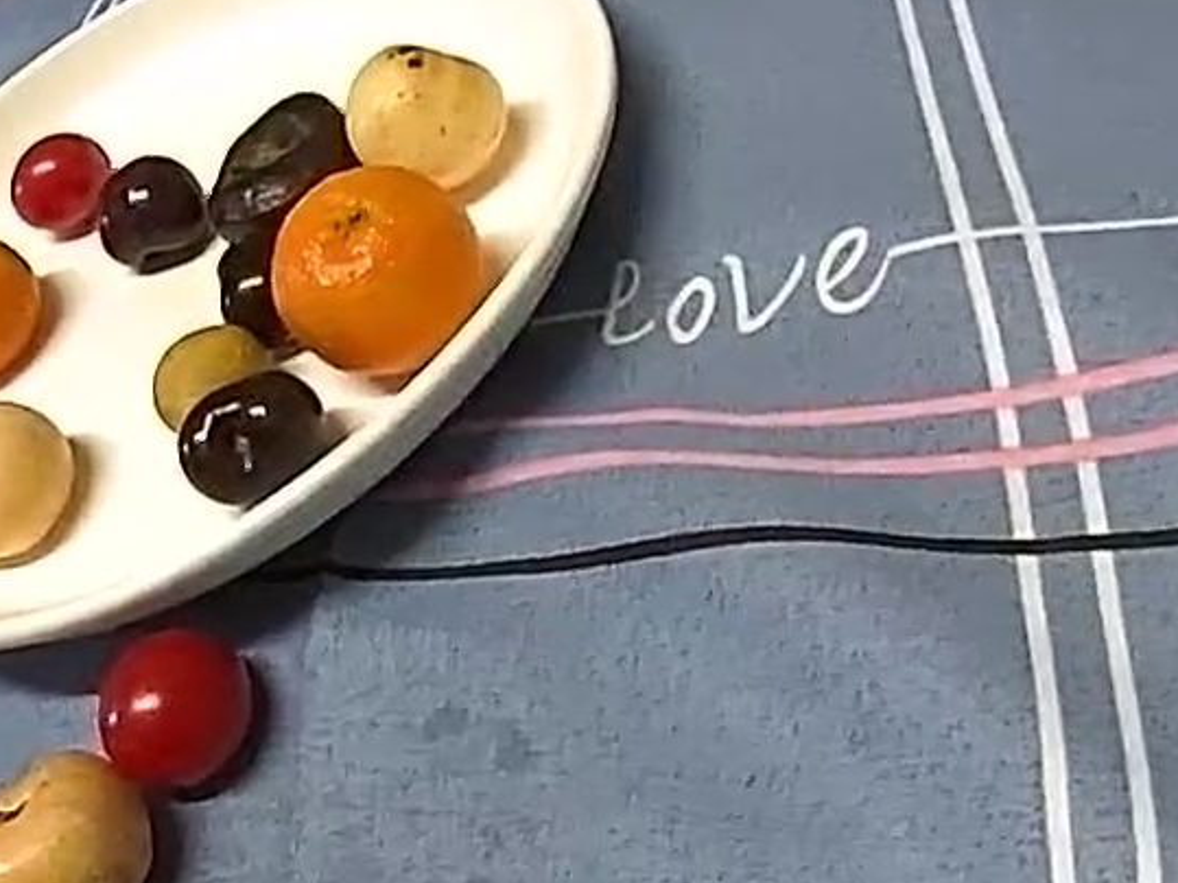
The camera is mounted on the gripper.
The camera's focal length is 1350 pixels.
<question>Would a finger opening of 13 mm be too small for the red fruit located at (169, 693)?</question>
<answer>yes</answer>
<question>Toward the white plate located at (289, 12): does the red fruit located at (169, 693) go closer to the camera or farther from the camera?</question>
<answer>farther</answer>
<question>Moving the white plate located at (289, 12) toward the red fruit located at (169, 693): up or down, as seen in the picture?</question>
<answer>down</answer>
